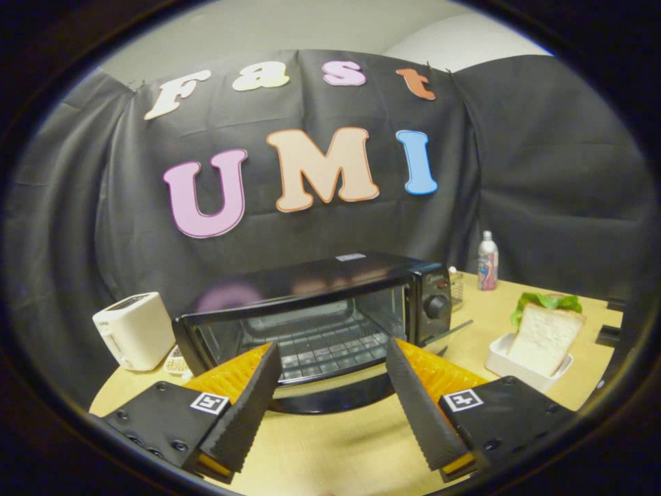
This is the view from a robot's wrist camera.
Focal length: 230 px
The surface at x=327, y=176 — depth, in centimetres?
71.2 centimetres.
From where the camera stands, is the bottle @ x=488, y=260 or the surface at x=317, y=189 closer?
The bottle @ x=488, y=260.
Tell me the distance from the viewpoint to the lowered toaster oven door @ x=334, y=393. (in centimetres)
24.8 centimetres.
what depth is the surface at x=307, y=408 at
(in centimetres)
22.9 centimetres.
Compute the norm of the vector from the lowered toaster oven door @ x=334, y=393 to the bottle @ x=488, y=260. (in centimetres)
58.0 centimetres.
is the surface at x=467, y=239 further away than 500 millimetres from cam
Yes.
